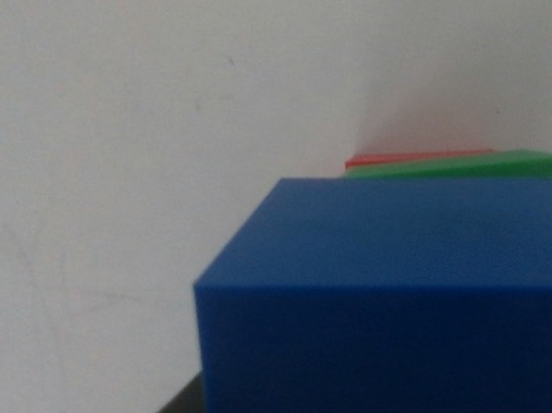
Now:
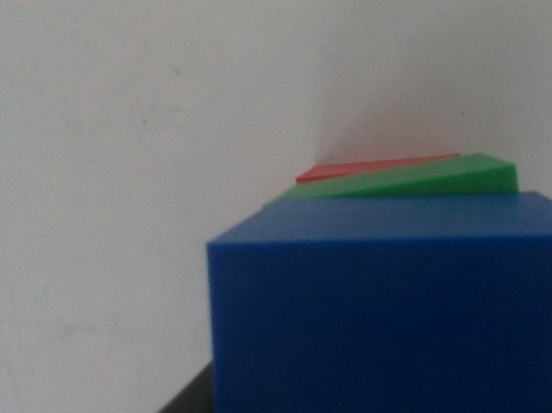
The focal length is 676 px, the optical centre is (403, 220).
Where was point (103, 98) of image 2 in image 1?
[161, 81]
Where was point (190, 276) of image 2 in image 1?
hidden
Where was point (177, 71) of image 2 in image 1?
[231, 58]
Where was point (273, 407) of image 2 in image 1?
moved
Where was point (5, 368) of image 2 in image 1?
[53, 334]
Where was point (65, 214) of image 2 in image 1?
[118, 190]
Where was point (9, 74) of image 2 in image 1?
[72, 54]
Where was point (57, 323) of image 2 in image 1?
[105, 294]
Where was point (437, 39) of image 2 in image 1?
[478, 39]
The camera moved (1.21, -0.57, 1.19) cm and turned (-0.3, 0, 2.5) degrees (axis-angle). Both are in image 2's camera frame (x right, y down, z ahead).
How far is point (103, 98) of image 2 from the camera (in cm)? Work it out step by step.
Same point in image 1: (161, 81)
Lens distortion: small
Corrected for the turn = (161, 81) rotated by (0.3, 0, -2.5) degrees = (155, 88)
Shift in x = 155 - 103 = 52 px
Pixels from centre = 155 - 403 = -248 px
Depth = (focal length · move right - pixels from centre · move ahead) / shift = (676 · 1.21 - (-248) · 1.19) / 52 = (817.96 - (-295.12)) / 52 = 1113.08 / 52 = 21.4 cm
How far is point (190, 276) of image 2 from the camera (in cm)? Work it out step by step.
Same point in image 1: hidden, so can't triangulate
Depth ≈ 22.9 cm
